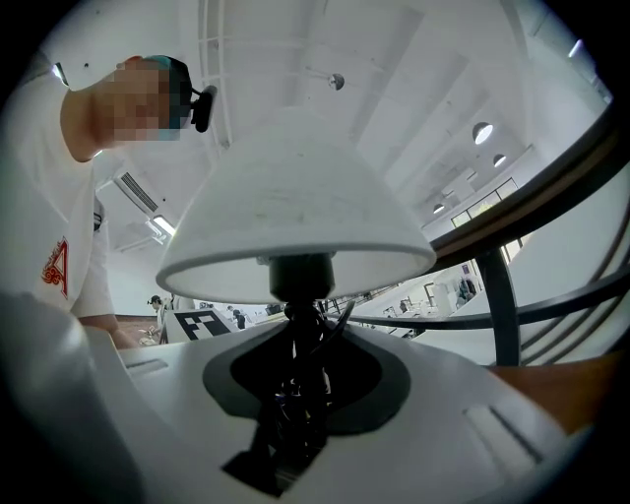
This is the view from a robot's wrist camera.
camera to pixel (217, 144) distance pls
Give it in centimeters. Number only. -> 170.4
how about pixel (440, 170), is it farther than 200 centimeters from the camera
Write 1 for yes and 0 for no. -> 1
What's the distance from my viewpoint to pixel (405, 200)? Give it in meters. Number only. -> 4.564
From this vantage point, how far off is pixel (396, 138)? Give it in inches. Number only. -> 100.8
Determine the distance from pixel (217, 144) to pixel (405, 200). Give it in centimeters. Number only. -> 544.2
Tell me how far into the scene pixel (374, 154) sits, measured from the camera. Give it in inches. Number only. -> 115.6
